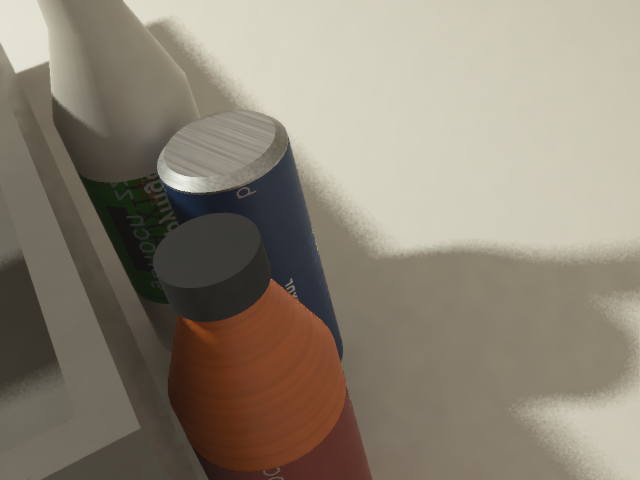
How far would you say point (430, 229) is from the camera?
1.489ft

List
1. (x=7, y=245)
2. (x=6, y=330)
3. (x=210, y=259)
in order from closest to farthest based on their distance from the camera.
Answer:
(x=210, y=259), (x=6, y=330), (x=7, y=245)

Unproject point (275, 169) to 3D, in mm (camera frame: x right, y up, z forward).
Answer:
(-17, 27, 303)

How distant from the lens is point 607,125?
1.621 feet

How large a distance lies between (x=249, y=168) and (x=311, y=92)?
1.003 ft

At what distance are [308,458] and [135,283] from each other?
0.177m

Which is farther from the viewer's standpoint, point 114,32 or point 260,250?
point 114,32

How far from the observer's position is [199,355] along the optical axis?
0.225m

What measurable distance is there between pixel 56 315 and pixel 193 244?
0.134 feet

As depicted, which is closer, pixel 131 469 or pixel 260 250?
pixel 131 469

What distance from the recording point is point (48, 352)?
435 mm

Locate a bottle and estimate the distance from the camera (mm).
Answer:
(252, 362), 223 mm

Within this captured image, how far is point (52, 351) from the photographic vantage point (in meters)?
0.434

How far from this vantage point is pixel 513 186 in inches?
18.43

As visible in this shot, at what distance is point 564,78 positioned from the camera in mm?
542

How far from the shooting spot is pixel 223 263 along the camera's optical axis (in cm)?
21.2

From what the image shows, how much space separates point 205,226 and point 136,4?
0.616 metres

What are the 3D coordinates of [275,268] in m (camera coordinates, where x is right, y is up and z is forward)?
(-0.018, -0.012, 0.326)
